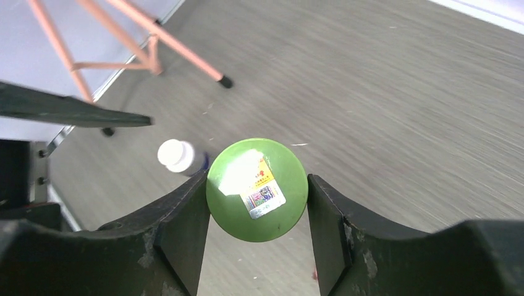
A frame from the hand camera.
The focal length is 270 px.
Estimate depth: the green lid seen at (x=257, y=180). about 12.5 cm
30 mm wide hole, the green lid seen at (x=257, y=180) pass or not no
